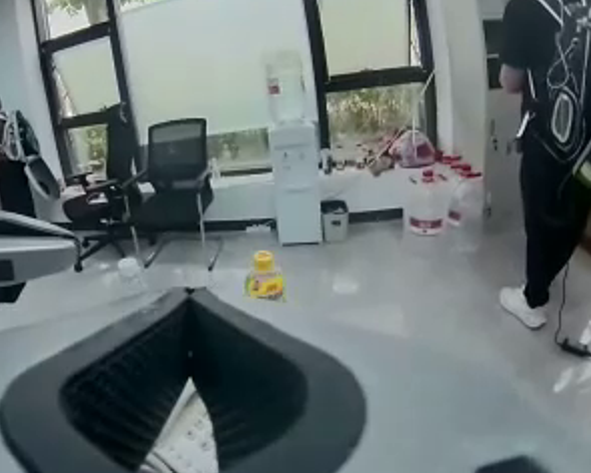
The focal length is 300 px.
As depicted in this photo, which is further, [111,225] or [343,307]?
[111,225]

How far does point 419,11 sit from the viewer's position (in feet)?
6.70

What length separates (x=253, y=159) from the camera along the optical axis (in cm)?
264.1

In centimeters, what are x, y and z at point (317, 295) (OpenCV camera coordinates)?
(12.8, 33.6, 183.9)

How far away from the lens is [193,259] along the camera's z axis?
7.085ft

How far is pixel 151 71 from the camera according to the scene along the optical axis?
214.4cm

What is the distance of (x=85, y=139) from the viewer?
7.934 ft

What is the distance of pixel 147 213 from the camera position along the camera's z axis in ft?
6.16

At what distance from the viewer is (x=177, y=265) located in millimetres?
2097

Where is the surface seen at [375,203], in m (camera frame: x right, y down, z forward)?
(0.625, -0.238, 2.453)

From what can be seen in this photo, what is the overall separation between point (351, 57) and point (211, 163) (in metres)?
1.52

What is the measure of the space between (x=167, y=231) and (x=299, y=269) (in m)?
1.25

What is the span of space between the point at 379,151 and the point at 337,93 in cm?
58.3

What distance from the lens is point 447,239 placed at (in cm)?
202.8

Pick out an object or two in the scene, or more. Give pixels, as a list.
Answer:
- phone (183, 429)

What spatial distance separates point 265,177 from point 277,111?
674 millimetres

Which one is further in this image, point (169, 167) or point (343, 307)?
point (169, 167)
